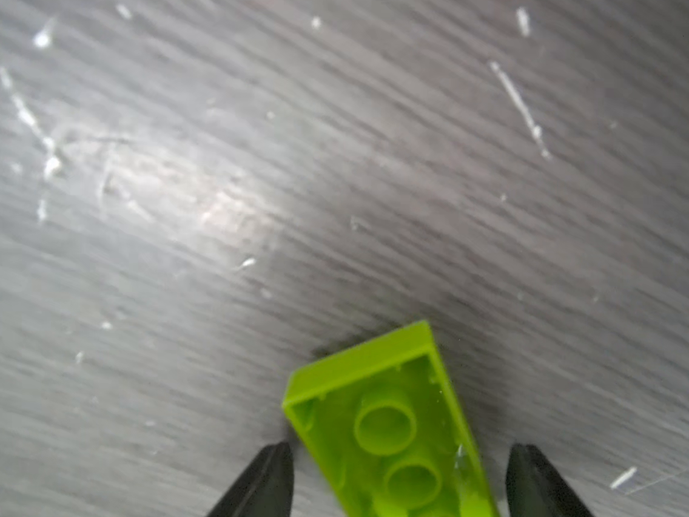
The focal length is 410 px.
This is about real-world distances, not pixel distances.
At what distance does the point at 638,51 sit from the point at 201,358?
0.107m

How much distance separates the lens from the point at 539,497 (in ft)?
0.246

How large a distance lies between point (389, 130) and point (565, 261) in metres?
0.046

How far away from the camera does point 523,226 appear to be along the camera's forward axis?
0.261 feet

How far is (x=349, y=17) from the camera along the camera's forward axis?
69mm

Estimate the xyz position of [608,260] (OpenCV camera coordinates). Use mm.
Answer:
(57, 0, 80)

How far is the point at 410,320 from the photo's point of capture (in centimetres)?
9.0

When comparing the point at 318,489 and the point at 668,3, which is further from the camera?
the point at 318,489

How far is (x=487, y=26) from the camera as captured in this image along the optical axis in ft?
0.219

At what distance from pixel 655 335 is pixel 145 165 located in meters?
0.114

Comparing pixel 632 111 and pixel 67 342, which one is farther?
pixel 67 342

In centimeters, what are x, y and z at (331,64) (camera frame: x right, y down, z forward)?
(-0.2, -3.2, 7.2)

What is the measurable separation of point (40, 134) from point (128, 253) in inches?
0.96

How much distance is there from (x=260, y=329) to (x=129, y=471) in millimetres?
51

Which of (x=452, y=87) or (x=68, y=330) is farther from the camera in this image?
(x=68, y=330)

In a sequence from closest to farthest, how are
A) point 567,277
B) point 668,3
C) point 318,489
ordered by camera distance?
point 668,3 → point 567,277 → point 318,489

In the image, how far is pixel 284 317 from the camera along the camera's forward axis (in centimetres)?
9.3

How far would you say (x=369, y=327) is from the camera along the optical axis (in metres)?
0.092

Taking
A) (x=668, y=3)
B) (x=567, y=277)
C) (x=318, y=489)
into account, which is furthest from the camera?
(x=318, y=489)

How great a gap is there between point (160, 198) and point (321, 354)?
0.044 meters

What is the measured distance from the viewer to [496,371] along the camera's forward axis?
9.3 cm

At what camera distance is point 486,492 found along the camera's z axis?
0.093 m

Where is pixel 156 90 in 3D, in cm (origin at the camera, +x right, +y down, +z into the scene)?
(-3.3, -2.8, 7.7)
